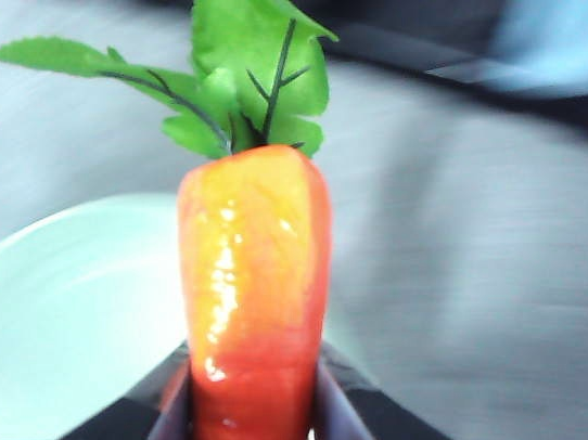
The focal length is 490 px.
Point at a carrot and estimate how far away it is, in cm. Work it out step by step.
Pixel: (253, 208)
Edge pixels: (188, 335), (320, 328)
Apparent span = sqrt((320 - 188)**2 + (335 - 328)**2) = 132 px
Physical span ~ 3.0 cm
Distance from the camera = focal length * physical span / apparent span = 490 * 3.0 / 132 = 11.1 cm
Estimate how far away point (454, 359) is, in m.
0.20
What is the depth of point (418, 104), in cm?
25.2
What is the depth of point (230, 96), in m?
0.12
